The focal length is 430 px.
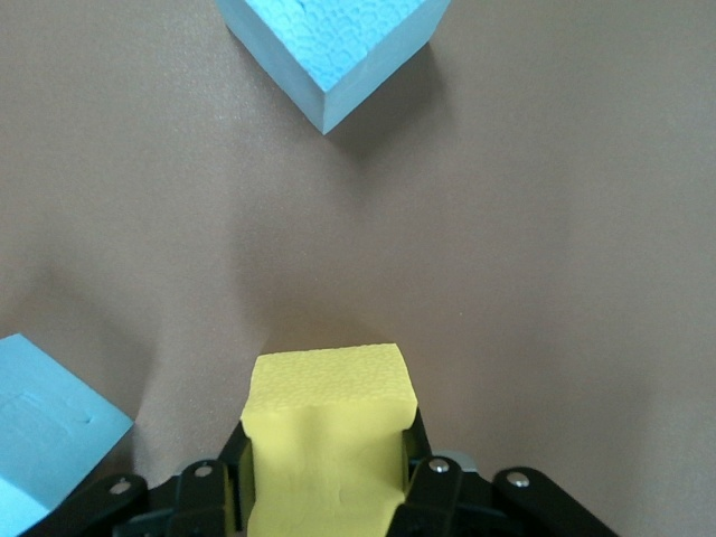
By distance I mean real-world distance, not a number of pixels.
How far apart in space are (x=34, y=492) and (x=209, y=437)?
0.067m

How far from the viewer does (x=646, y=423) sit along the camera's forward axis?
20.8 cm

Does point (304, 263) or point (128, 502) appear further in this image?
point (304, 263)

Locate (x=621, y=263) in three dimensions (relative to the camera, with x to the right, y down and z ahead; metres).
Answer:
(0.118, -0.003, 0.195)

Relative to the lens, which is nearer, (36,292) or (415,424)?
(415,424)

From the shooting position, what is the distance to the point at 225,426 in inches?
7.37

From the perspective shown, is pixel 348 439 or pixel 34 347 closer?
pixel 348 439

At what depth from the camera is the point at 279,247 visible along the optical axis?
0.183m

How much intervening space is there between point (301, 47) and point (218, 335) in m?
0.119

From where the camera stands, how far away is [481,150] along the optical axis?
0.604 ft

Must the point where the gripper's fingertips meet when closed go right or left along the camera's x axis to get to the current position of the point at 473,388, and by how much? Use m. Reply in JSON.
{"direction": "right", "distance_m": 0.063}

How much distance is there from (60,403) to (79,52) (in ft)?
0.446

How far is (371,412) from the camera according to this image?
13.1 centimetres

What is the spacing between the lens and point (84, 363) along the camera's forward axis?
181 millimetres

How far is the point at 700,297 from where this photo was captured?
200 mm

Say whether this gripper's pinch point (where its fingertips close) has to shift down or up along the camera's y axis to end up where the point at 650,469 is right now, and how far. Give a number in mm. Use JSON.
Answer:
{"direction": "down", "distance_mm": 39}

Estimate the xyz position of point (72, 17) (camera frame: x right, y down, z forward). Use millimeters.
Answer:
(-111, -97, 165)

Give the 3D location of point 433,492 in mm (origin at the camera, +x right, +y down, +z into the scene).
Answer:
(17, 53, 102)

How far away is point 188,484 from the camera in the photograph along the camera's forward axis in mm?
109

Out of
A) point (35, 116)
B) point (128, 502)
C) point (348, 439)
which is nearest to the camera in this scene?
point (128, 502)

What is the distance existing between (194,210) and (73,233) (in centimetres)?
5.0

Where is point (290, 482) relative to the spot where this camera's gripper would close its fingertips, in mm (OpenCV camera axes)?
(-10, 4, -35)

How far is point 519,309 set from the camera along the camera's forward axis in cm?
19.5

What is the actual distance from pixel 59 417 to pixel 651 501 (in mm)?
270

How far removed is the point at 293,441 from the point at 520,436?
125 mm

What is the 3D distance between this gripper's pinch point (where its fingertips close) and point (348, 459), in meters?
0.034

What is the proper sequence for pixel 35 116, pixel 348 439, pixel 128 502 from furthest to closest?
pixel 35 116 → pixel 348 439 → pixel 128 502
